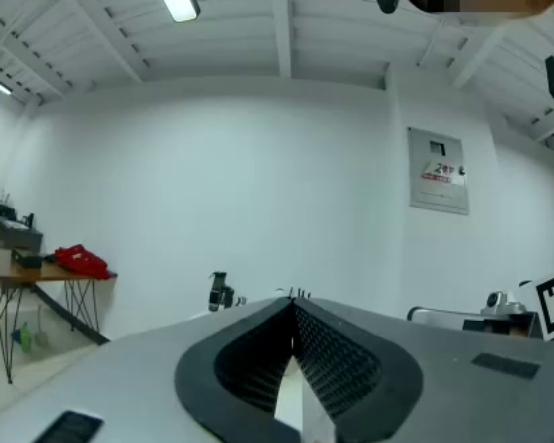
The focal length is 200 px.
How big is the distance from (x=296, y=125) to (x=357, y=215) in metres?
0.842

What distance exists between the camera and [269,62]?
1.588m

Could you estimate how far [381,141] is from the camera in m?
1.384

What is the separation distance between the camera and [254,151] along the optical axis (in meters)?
1.501

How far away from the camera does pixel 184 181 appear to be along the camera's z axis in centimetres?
153.7

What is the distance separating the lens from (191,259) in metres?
1.444

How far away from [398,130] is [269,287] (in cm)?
143.5

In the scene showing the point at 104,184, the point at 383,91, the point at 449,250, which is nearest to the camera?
the point at 449,250

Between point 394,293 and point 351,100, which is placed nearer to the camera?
point 394,293

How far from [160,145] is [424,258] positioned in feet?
7.216

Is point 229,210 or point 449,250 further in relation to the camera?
point 229,210

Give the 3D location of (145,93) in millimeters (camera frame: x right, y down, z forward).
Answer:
(-1452, -1356, 1758)

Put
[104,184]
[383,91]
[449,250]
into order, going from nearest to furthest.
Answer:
[449,250] < [383,91] < [104,184]

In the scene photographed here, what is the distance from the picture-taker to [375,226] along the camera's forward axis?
4.286 ft

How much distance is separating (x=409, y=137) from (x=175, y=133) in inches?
74.29

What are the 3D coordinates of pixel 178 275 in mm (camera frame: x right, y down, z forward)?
(-735, 413, 1440)

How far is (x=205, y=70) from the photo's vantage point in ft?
5.620

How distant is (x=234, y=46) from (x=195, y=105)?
2.159ft

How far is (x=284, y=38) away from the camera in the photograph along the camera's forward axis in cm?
118.2

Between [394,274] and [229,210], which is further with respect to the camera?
[229,210]

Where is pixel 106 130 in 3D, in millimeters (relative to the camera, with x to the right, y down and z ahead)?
(-1890, -946, 1752)

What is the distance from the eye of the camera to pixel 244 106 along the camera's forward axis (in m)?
1.575

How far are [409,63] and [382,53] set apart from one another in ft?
0.885
